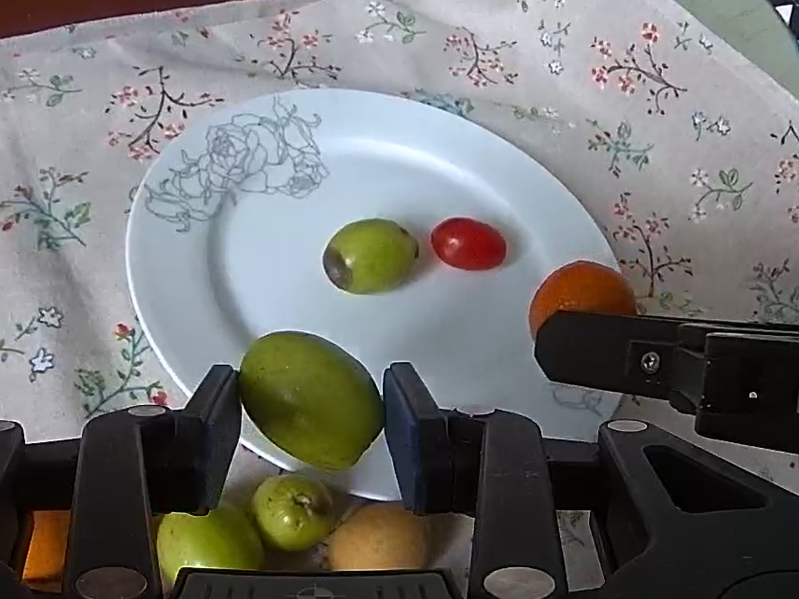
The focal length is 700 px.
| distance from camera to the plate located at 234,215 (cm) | 27.9 |
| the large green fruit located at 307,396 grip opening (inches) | 1.3 |
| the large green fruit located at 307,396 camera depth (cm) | 14.0 |
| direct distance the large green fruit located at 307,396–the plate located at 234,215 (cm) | 14.7 |
